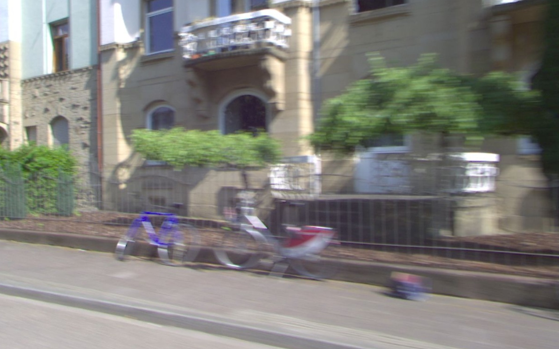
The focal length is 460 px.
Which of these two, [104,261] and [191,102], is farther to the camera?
[191,102]

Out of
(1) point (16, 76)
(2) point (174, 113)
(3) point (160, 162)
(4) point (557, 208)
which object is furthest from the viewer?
(1) point (16, 76)

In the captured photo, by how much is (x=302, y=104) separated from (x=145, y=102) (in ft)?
19.8

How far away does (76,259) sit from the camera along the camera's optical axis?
24.5 feet

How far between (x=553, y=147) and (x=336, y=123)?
271cm

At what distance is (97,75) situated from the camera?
53.8 ft

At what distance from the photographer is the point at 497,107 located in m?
6.27

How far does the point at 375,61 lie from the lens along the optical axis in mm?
6461

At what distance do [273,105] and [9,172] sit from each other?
23.8 feet

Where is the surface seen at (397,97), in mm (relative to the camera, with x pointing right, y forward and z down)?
(1639, 6670, -1043)

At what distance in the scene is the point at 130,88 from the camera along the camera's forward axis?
15.8m

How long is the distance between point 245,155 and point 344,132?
2.56 meters

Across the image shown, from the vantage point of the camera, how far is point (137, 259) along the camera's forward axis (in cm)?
735

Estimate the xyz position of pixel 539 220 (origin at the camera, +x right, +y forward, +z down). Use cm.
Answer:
(529, 1007, 91)

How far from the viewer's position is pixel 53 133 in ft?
58.3

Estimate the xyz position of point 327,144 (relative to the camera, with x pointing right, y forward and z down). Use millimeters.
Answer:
(695, 7016, -426)

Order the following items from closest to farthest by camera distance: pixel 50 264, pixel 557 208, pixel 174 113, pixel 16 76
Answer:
1. pixel 557 208
2. pixel 50 264
3. pixel 174 113
4. pixel 16 76

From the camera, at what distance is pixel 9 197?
1142 cm

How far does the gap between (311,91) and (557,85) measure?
297 inches

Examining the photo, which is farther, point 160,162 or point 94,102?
point 94,102

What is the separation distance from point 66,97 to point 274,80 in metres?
9.54

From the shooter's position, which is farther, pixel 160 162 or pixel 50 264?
pixel 160 162

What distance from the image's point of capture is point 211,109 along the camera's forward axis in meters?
13.7
